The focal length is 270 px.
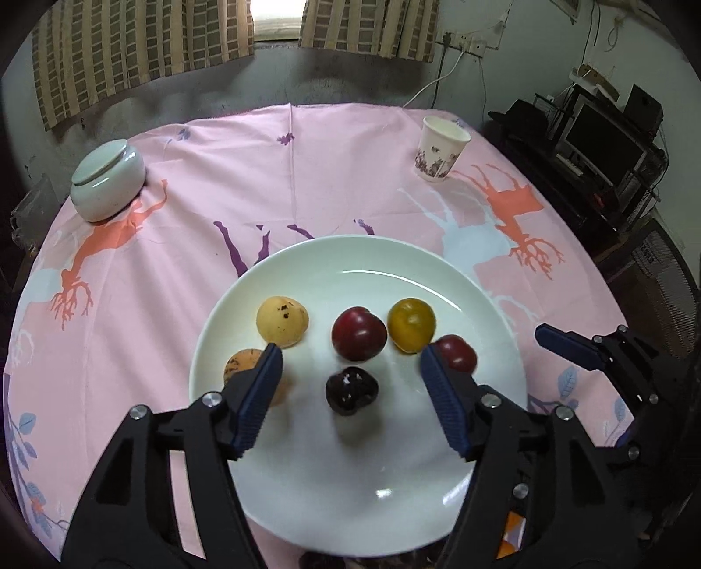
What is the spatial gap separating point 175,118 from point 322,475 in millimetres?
1122

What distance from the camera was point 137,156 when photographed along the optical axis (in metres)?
0.276

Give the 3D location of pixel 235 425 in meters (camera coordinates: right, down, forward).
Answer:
(-0.034, 0.044, 0.066)

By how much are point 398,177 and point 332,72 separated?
0.745 meters

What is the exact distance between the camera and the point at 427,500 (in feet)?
0.461

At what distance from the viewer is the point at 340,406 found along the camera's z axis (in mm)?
163

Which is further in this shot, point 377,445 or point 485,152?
point 485,152

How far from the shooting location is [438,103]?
937mm

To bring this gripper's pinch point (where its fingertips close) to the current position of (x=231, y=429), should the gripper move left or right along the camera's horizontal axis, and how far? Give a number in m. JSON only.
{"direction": "left", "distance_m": 0.034}

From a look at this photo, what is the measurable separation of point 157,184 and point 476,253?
1.467 ft

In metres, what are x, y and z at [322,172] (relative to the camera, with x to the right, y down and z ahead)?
(-0.039, -0.144, 0.349)

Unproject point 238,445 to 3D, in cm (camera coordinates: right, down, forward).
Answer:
(-3.2, 4.7, 6.0)

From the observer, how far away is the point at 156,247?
0.245 meters

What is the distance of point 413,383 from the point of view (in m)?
0.198

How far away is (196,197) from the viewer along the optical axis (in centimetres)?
29.4

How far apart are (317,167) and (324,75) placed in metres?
0.721

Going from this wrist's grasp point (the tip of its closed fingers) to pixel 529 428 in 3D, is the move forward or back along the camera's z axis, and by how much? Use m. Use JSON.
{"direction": "back", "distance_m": 0.071}

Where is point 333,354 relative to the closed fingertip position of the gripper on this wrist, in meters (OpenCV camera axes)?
(-0.013, 0.025, 0.075)

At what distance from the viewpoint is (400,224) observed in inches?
12.08

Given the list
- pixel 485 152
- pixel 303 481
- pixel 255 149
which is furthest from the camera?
pixel 485 152

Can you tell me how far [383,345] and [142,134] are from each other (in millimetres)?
642

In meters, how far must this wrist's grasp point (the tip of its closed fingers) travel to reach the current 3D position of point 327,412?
0.082

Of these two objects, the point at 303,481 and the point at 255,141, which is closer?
the point at 303,481

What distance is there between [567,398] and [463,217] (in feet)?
0.846

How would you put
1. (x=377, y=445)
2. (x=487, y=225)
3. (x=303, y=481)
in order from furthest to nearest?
(x=487, y=225)
(x=377, y=445)
(x=303, y=481)

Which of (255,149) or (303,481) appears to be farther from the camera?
(255,149)

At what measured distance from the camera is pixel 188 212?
279 millimetres
